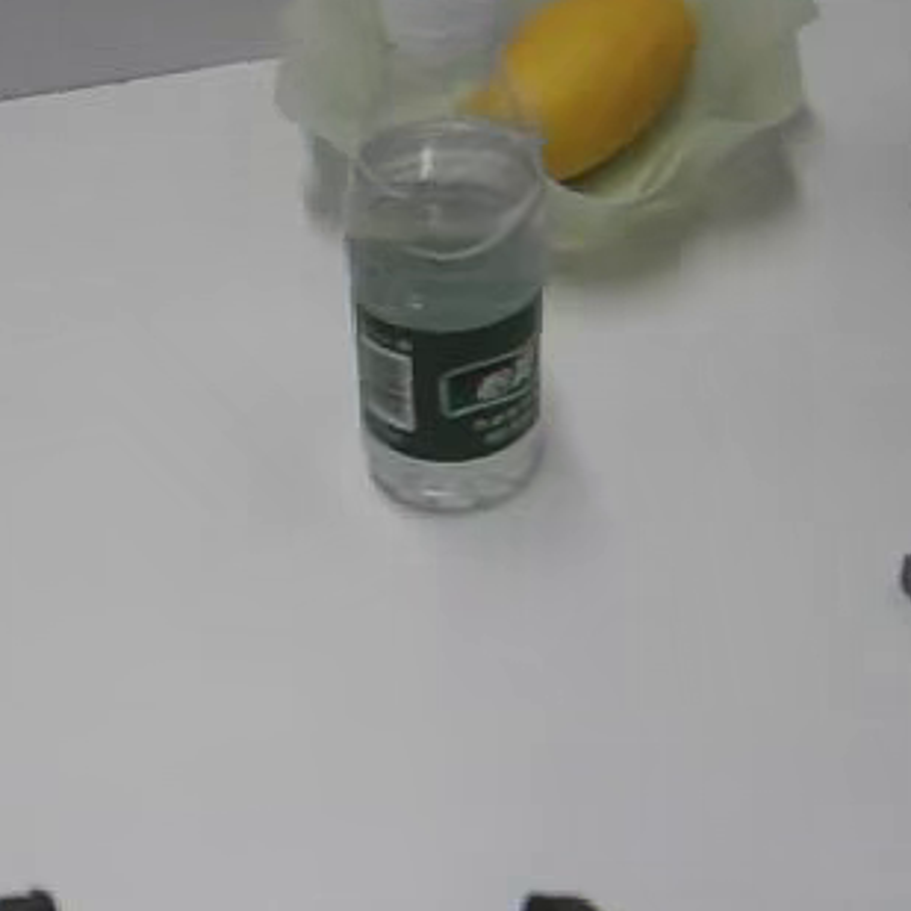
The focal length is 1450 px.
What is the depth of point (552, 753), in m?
0.411
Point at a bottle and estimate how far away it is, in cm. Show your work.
Position in the image: (446, 252)
Edges: (346, 234), (540, 234)
Apparent size = 540 - 346 = 194 px
True size: about 5.5 cm
Depth = focal length * true size / apparent size = 1450 * 5.5 / 194 = 41.1 cm
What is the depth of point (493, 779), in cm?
40.7
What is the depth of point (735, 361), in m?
0.509
